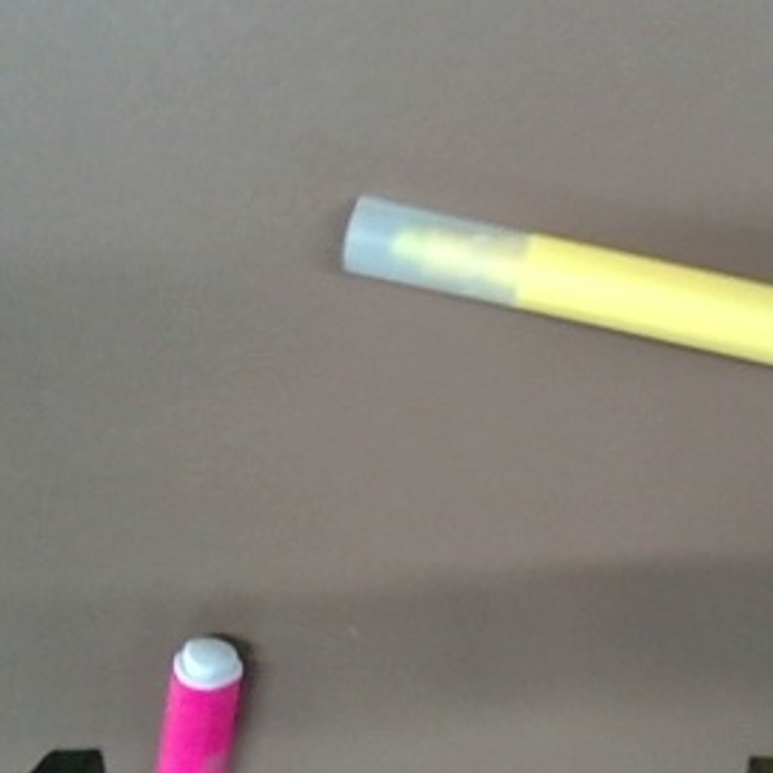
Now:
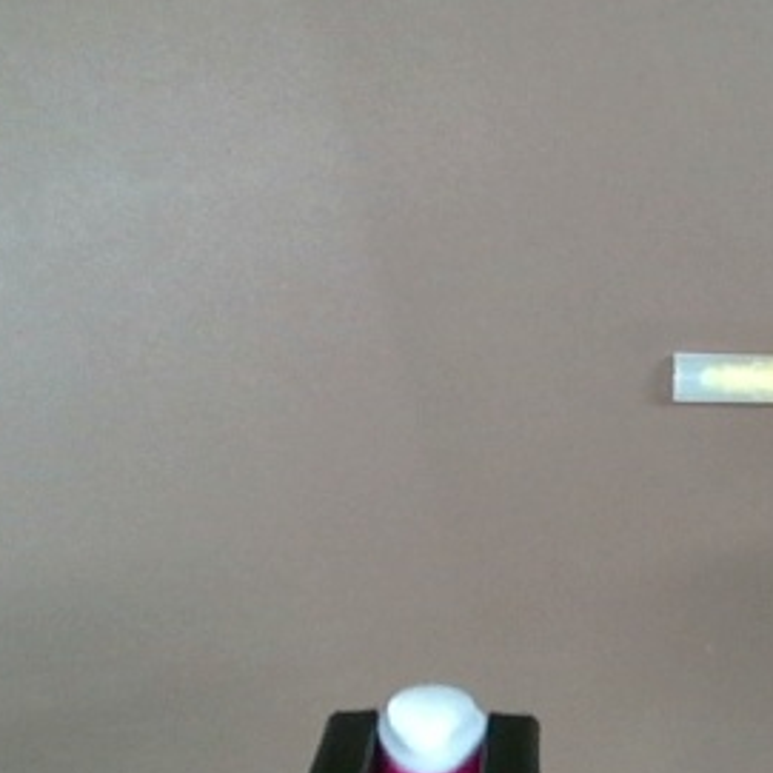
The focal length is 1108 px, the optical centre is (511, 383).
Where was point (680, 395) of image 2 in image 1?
[354, 263]
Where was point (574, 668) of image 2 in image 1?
[154, 629]
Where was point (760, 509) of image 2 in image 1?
[455, 454]
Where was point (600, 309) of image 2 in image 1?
[255, 102]
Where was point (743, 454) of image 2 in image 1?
[442, 370]
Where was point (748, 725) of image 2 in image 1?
[391, 745]
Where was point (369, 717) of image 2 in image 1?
on the gripper
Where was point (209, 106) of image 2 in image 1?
out of view
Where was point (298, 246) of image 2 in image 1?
out of view
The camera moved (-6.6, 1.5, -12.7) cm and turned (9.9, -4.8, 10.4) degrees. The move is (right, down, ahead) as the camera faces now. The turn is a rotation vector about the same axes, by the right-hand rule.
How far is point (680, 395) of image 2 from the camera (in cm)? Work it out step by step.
In image 1: (354, 263)
Lens distortion: small
Without the rotation = (354, 263) rotated by (-9.9, 4.8, -10.4) degrees = (446, 476)
Shift in x = 446 − 680 = -234 px
Pixels from centre = 446 − 511 = -65 px
Depth = (focal length × move right − pixels from centre × move ahead) ÷ shift = (1108 × (-6.6) − (-65) × (-12.7)) ÷ (-234) = (-7312.8 − 825.5) ÷ (-234) = -8138.3 ÷ (-234) = 34.8 cm
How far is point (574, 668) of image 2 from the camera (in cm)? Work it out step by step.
In image 1: (154, 629)
Lens distortion: small
Without the rotation = (154, 629) rotated by (-9.9, 4.8, -10.4) degrees = (305, 887)
Shift in x = 305 − 574 = -269 px
Pixels from centre = 305 − 511 = -206 px
Depth = (focal length × move right − pixels from centre × move ahead) ÷ shift = (1108 × (-6.6) − (-206) × (-12.7)) ÷ (-269) = (-7312.8 − 2616.2) ÷ (-269) = -9929 ÷ (-269) = 36.9 cm
